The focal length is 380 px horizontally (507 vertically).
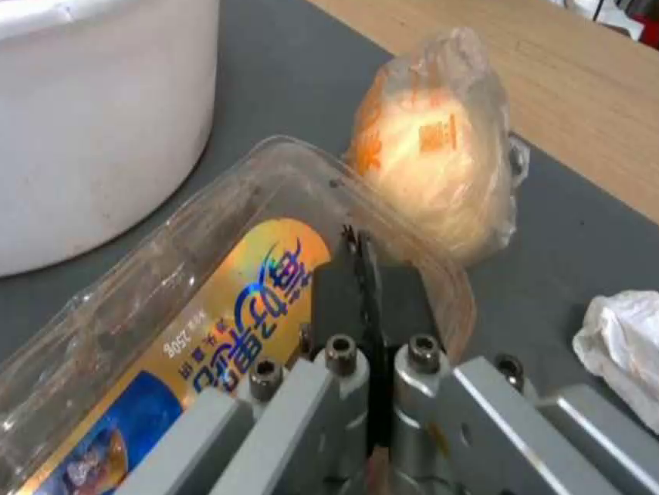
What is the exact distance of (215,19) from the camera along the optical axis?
0.640ft

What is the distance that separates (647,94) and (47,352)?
1.527 feet

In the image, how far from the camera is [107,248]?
0.18 metres

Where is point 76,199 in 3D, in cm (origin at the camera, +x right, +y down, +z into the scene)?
(-10.7, -1.5, 15.6)

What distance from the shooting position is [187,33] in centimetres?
16.0

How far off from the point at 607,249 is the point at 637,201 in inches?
2.36

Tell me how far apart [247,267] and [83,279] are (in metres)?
0.09

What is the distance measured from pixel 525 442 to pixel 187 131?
0.598 ft

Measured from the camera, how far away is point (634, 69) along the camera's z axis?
371 mm

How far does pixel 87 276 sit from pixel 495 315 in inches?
7.56

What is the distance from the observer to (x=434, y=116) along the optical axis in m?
0.17

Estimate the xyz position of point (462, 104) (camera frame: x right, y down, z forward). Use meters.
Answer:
(0.059, -0.048, 0.170)

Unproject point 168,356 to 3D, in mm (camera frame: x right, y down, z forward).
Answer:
(-51, 26, 118)

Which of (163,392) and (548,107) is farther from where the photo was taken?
(548,107)

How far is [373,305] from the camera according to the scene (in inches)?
4.20

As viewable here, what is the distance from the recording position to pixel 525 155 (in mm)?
251

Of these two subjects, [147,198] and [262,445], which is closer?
[262,445]

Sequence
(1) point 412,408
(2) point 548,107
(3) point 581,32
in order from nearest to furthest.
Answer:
(1) point 412,408, (2) point 548,107, (3) point 581,32

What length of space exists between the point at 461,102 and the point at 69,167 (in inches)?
6.48

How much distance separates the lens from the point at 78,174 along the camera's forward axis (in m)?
0.15

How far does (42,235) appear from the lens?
15.6cm

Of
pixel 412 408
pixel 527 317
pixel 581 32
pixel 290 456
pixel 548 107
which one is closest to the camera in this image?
pixel 290 456

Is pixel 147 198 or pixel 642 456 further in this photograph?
pixel 147 198
